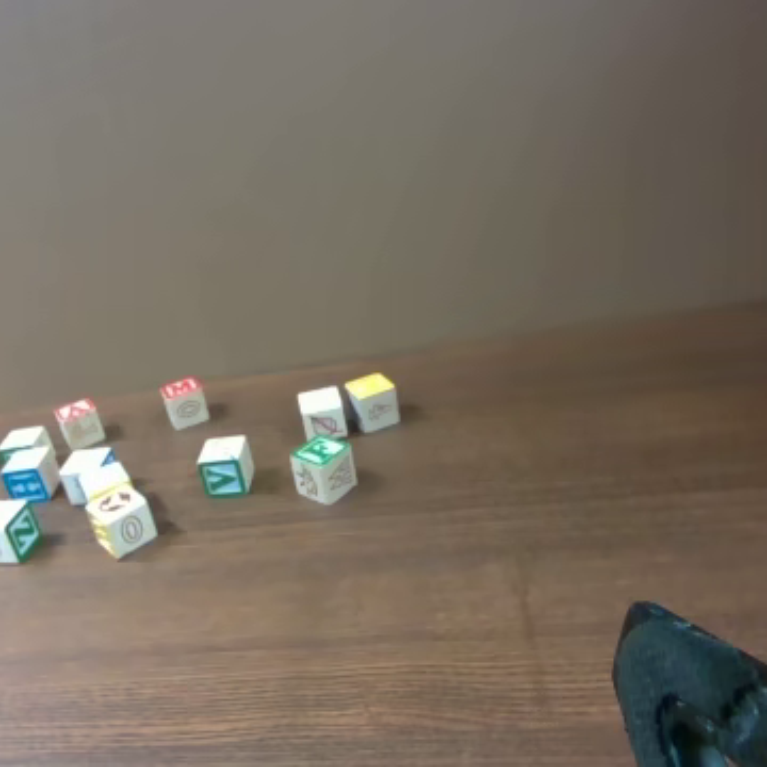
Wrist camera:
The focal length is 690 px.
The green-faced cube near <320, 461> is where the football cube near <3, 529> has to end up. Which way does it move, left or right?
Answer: right
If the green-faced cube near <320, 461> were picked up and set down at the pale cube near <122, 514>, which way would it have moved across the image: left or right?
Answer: left
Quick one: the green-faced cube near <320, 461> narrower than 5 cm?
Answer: yes
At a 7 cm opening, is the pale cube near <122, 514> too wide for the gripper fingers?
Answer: no
